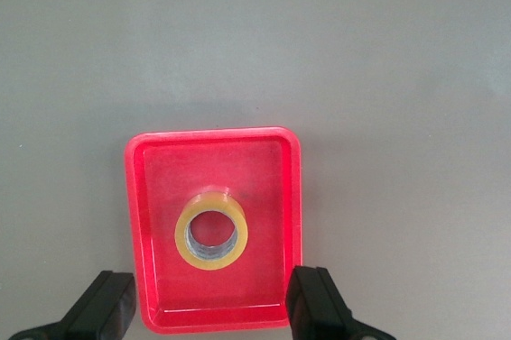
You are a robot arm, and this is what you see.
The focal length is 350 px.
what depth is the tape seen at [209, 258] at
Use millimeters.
around 541 millimeters

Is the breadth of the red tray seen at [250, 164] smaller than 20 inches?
yes

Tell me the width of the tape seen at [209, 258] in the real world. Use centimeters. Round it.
around 11 centimeters

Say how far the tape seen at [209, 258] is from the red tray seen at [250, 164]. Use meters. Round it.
around 0.16 meters

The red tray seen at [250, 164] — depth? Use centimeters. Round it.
around 56 centimeters

